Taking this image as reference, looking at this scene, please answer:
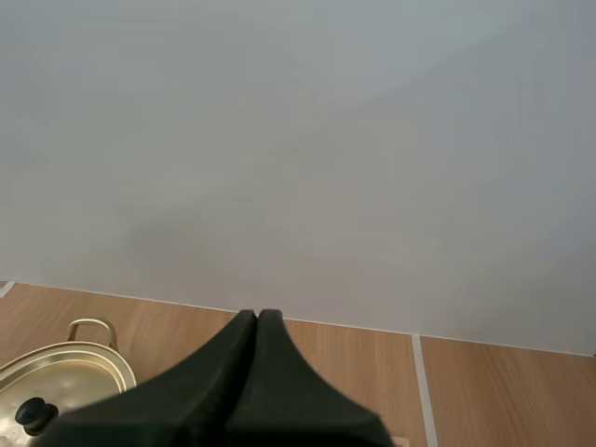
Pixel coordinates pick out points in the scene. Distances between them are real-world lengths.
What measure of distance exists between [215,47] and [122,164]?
0.17 metres

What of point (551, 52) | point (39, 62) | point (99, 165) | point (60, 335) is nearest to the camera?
point (551, 52)

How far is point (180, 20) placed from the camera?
0.28 m

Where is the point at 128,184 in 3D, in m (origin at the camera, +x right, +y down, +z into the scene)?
(-0.187, -0.046, 0.393)

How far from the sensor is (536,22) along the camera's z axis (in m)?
0.25

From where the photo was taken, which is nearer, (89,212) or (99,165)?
(99,165)

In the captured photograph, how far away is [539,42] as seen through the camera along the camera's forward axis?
255 mm

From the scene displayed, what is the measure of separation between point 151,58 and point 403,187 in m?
0.25

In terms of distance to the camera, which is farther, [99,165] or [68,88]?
[99,165]

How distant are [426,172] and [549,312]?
285mm

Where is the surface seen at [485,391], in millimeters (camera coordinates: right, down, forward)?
(242, 215, 466)

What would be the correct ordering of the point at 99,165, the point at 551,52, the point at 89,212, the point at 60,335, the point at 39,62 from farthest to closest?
the point at 60,335 > the point at 89,212 > the point at 99,165 > the point at 39,62 > the point at 551,52

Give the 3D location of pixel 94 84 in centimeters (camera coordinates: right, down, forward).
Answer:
(-18.3, -12.7, 31.7)

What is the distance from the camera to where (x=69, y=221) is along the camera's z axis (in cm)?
44.4

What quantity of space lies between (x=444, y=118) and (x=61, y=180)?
40.2cm

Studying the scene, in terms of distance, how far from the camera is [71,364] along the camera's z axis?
391mm

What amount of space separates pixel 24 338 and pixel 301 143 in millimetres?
462

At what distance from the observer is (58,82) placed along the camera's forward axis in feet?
1.05

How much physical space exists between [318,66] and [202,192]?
181mm

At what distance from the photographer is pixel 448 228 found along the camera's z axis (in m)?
0.38

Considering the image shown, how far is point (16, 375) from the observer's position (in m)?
0.38

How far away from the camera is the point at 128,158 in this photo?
369mm

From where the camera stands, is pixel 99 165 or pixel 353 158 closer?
pixel 353 158
